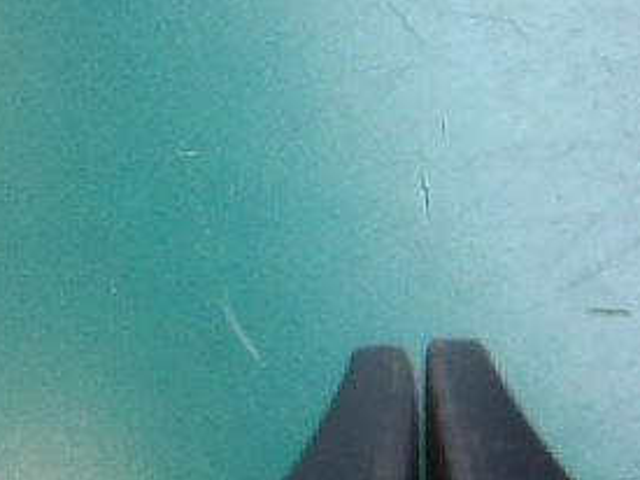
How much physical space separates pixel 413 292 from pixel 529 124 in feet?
0.160

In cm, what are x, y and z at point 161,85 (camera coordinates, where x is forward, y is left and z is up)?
(28.6, 3.9, 3.8)

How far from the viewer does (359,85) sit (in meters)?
0.279

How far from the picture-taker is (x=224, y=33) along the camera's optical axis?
285 mm

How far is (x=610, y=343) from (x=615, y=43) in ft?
0.236

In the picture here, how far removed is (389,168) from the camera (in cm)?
27.5

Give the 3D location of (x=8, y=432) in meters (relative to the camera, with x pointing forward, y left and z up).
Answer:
(0.278, 0.071, -0.043)

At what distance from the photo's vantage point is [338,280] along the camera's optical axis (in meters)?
0.272

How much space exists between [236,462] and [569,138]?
0.352 feet

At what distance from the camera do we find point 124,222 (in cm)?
28.2

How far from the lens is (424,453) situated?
10.1cm

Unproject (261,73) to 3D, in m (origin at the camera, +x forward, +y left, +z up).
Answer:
(0.283, 0.014, 0.041)

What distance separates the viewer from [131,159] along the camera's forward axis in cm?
28.4

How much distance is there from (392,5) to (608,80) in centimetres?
5.6

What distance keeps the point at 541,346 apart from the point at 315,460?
6.95 inches

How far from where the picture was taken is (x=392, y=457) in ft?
0.309

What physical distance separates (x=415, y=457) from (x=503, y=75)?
0.189 m

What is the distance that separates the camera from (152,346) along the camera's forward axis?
0.276 m
